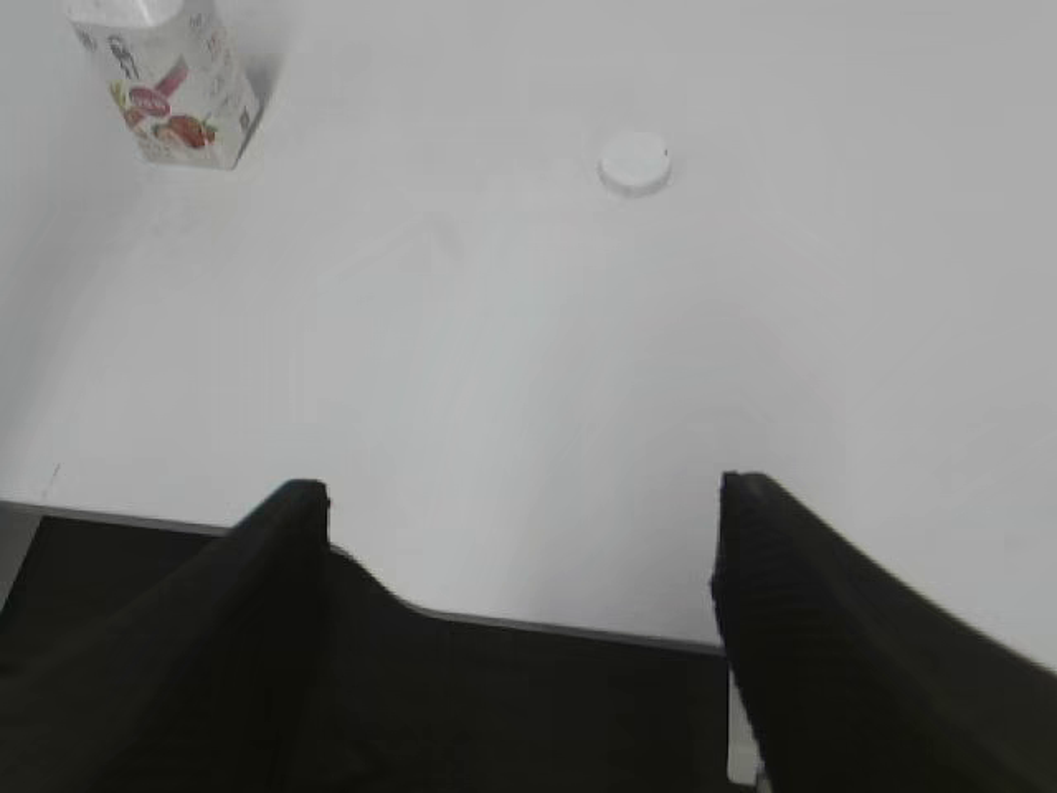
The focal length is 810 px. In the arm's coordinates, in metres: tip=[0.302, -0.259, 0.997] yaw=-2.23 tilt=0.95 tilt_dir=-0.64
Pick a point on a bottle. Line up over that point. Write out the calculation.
Bottle: at (167, 71)
Going straight down, the gripper lands at: (534, 725)
Gap right in the picture ≈ -0.177 m
Gap up in the picture ≈ 0.297 m
Picture right, in the arm's axes = (cos(yaw), sin(yaw)) = (cos(-2.23), sin(-2.23)) = (-0.612, -0.790)
Picture up, in the arm's axes = (-sin(yaw), cos(yaw)) = (0.790, -0.612)
Move = gap right × picture right + gap up × picture up = -0.177 × (-0.612, -0.790) + 0.297 × (0.790, -0.612) = (0.343, -0.042) m
New position = tip + move = (0.302, -0.259) + (0.343, -0.042) = (0.645, -0.301) m
Length of the move = √(0.343² + (-0.042)²) = 0.346 m
Lined up before moving (within 0.02 m)? 0.346 ≥ 0.02, so no
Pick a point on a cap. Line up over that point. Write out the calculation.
Cap: at (635, 166)
Going straight down, the gripper lands at: (534, 725)
Gap right in the picture ≈ 0.062 m
Gap up in the picture ≈ 0.278 m
Picture right, in the arm's axes = (cos(yaw), sin(yaw)) = (cos(-2.23), sin(-2.23)) = (-0.612, -0.790)
Picture up, in the arm's axes = (-sin(yaw), cos(yaw)) = (0.790, -0.612)
Move = gap right × picture right + gap up × picture up = 0.062 × (-0.612, -0.790) + 0.278 × (0.790, -0.612) = (0.182, -0.219) m
New position = tip + move = (0.302, -0.259) + (0.182, -0.219) = (0.484, -0.478) m
Length of the move = √(0.182² + (-0.219)²) = 0.285 m
Lined up before moving (within 0.02 m)? 0.285 ≥ 0.02, so no
